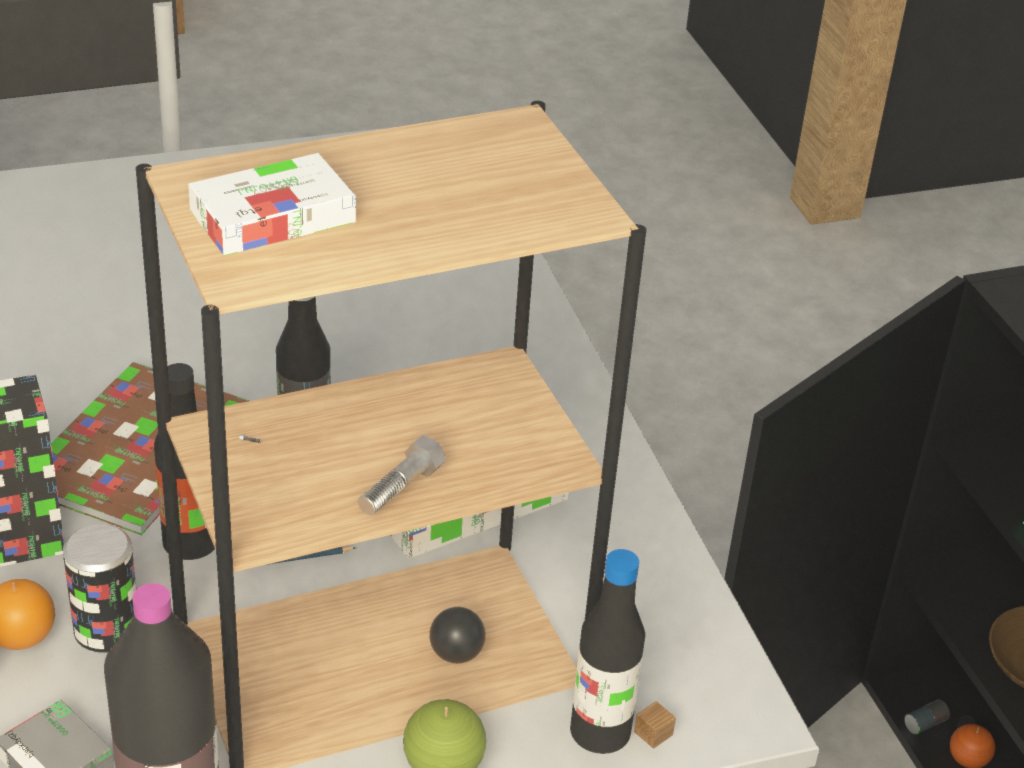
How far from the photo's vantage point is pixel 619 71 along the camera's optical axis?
169.51 inches

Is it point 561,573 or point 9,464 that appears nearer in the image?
point 9,464

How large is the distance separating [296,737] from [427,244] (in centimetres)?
55.8

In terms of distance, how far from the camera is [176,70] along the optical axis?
278.7 cm

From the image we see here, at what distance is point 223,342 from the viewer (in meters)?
2.232

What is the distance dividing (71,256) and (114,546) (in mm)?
689

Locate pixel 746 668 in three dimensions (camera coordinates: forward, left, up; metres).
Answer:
(1.860, -0.239, -0.290)

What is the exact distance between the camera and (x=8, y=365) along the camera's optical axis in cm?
217.4

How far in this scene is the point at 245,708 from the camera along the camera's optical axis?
1.774 m

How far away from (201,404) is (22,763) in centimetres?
55.3

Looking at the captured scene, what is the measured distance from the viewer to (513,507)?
1936 mm

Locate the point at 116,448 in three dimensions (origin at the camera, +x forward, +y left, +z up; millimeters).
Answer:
(2048, 444, -72)

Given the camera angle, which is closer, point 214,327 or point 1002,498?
point 214,327

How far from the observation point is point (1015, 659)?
251.6cm

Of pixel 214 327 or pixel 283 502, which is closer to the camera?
pixel 214 327

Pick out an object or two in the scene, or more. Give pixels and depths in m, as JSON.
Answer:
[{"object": "bolt", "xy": [404, 473], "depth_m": 1.610}, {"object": "bottle", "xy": [609, 661], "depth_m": 1.681}]

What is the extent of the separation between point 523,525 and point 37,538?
0.519 metres

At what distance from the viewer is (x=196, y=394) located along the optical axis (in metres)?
2.129
